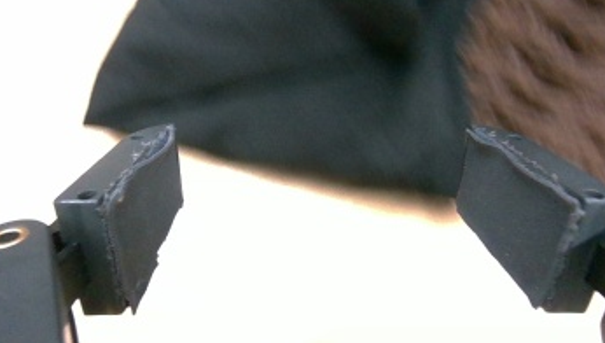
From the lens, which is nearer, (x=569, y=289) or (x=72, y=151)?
(x=569, y=289)

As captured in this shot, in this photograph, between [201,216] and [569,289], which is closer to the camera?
[569,289]

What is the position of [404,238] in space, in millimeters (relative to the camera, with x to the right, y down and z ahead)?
(36, 23, 134)

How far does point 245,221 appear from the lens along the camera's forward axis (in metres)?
0.14

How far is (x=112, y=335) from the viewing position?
0.12 meters

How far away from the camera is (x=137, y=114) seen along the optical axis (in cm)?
16.9

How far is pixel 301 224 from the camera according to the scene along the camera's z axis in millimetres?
138

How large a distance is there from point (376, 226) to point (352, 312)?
0.100ft

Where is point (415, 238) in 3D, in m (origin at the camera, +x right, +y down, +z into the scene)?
(0.039, 0.023, 0.134)

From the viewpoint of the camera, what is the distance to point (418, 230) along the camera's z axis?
0.444 feet

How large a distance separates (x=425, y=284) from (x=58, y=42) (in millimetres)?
206

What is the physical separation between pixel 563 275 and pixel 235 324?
9.2 centimetres

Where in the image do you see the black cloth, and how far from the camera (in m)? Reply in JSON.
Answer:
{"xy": [292, 60], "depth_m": 0.177}

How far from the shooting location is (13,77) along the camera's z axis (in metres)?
0.18

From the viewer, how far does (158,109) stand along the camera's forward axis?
6.73 inches

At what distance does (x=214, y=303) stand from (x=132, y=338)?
0.094ft

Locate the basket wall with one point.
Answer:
(570,60)

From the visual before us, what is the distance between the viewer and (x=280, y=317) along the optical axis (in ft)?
0.41
